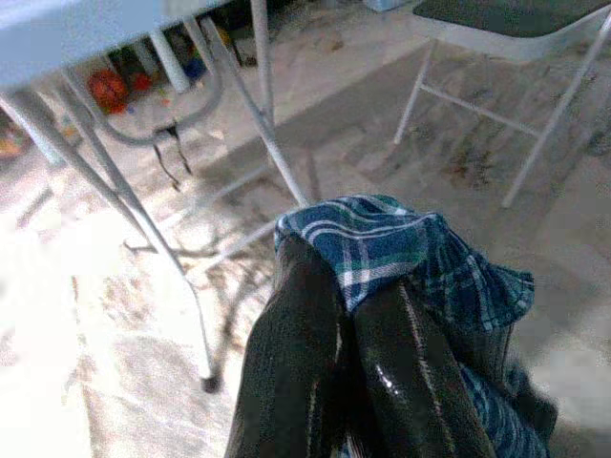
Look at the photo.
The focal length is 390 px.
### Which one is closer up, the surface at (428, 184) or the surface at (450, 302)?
The surface at (450, 302).

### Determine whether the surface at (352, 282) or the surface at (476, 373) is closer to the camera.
The surface at (352, 282).

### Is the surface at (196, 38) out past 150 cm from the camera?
Nope.

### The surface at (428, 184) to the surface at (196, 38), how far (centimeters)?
69.4 cm.

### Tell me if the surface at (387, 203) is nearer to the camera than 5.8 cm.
Nope.

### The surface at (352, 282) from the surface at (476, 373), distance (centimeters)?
5.0 cm.

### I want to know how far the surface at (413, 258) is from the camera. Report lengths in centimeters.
7.8 cm.

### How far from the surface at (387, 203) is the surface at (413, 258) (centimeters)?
2.3 cm.

